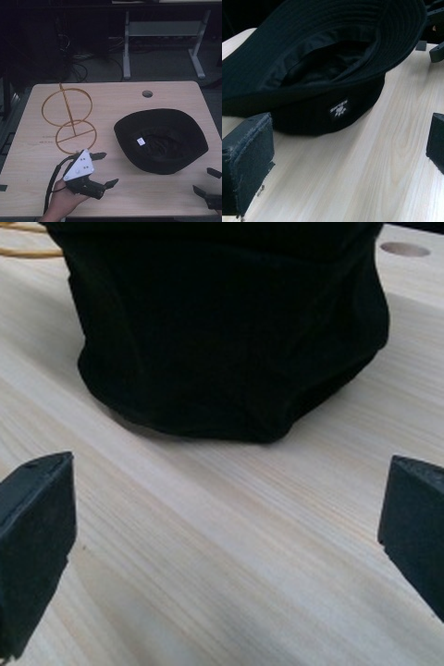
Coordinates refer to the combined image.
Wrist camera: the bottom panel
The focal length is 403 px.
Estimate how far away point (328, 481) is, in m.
0.177
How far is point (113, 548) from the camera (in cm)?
15.4
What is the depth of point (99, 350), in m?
0.200
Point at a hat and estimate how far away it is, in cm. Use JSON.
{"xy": [222, 324], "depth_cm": 15.2}
